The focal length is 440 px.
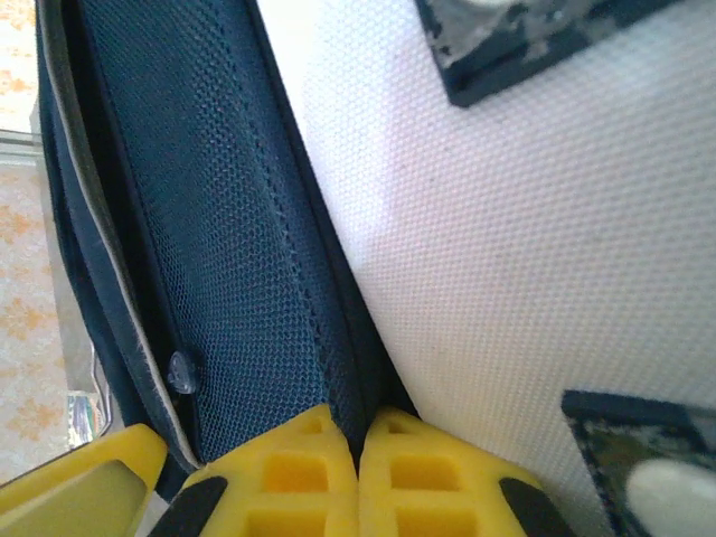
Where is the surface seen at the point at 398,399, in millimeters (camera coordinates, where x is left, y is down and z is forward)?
(-7, 27, 89)

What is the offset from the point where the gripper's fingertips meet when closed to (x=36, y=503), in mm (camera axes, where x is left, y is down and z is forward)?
(84, 26, 17)

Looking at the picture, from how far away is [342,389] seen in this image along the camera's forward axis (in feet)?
0.253

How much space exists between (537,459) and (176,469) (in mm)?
146

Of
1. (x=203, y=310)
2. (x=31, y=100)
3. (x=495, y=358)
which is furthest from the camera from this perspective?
(x=31, y=100)

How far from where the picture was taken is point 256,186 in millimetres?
84

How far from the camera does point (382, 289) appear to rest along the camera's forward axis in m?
0.071

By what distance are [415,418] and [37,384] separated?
735 millimetres

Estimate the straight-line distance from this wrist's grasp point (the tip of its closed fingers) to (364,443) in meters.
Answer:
0.019

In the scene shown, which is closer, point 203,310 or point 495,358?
point 495,358

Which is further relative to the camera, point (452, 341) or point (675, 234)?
point (452, 341)

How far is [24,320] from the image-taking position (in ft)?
2.059

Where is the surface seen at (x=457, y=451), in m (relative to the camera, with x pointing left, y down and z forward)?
(-0.015, 0.030, 0.071)

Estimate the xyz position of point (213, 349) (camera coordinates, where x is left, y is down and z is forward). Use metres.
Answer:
(0.041, 0.023, 0.120)

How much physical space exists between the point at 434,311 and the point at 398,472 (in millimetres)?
27

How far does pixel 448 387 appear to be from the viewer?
7.0cm

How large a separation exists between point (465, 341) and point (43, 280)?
2.526 feet

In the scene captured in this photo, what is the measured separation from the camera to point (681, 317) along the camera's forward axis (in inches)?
1.76

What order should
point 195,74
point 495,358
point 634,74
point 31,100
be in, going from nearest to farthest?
point 634,74
point 495,358
point 195,74
point 31,100

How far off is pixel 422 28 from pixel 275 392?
8.2 cm

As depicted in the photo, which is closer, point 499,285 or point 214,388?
point 499,285

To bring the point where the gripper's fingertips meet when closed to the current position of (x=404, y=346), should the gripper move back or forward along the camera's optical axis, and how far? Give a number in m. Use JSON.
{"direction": "back", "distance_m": 0.020}

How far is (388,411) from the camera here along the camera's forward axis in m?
0.086

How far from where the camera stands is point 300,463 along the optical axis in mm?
71

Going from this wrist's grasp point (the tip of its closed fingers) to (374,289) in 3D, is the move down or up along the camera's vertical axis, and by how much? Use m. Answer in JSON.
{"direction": "up", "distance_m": 0.031}

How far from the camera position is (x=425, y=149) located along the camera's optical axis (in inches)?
2.22

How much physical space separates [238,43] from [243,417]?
0.090 metres
